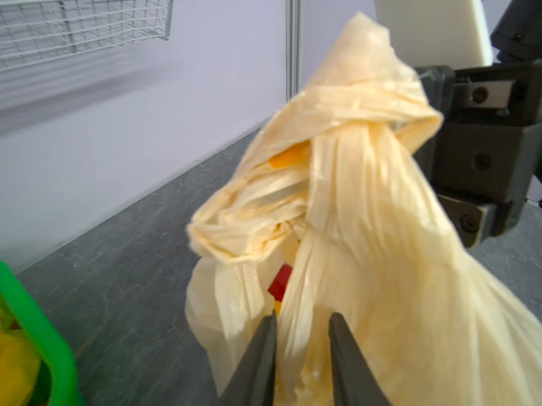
The lateral correction needed for the green basket near x=61, y=365 is to the left.
In the gripper frame, the vertical correction needed to align with the green basket near x=61, y=365 is 12.2 centimeters down.
The forward offset of the green basket near x=61, y=365 from the gripper's fingertips along the tool axis is 5.8 centimeters.
